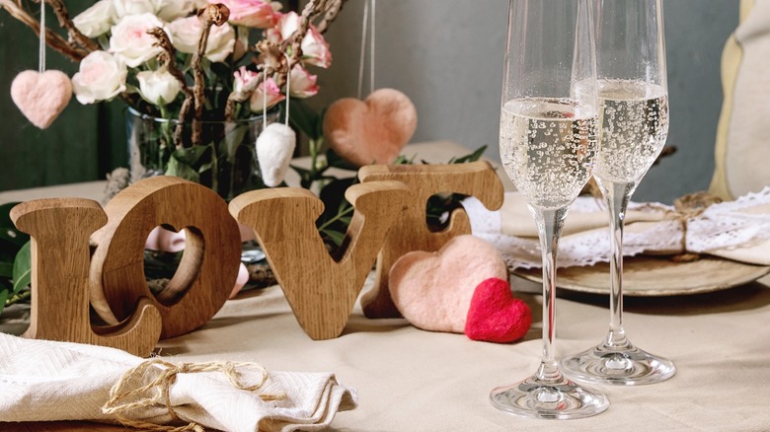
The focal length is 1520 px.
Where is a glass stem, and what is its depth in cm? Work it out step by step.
Position in the image: (548, 251)
Edges: (550, 211), (550, 381)
Span in the image = 381 - 211 = 170 px
Physical span ~ 11.4 cm
Depth = focal length * physical span / span in the image = 1520 * 11.4 / 170 = 101.9 cm
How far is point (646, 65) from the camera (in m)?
1.06
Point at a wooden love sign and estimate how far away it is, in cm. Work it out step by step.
Position in the image: (220, 252)
Edges: (35, 280), (500, 201)
Span in the image = sqrt((500 - 35)**2 + (280 - 201)**2) = 472 px
Physical span ~ 35.7 cm
Depth = focal length * physical span / span in the image = 1520 * 35.7 / 472 = 115.0 cm
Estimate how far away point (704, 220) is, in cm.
130.9
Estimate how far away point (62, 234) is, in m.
1.07
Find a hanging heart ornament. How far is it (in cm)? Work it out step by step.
Position in the image: (370, 126)
Edges: (326, 138), (416, 114)
Span in the image = sqrt((416 - 326)**2 + (138 - 114)**2) = 93 px
Physical span ~ 8.3 cm
Depth = focal length * physical span / span in the image = 1520 * 8.3 / 93 = 135.7 cm
